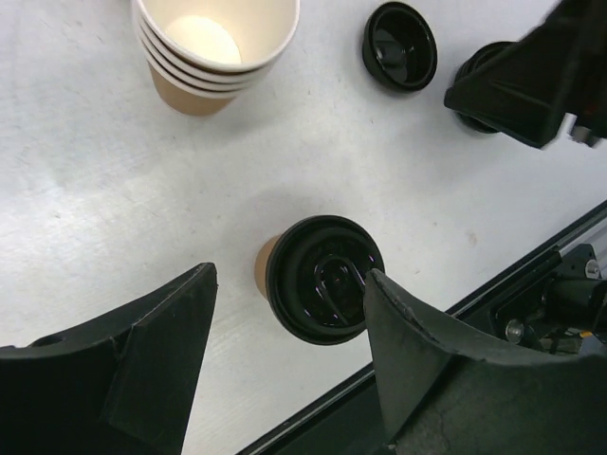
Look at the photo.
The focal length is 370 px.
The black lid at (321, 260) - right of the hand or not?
Yes.
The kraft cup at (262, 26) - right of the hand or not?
No.
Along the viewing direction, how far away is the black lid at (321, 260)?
The depth is 244mm.
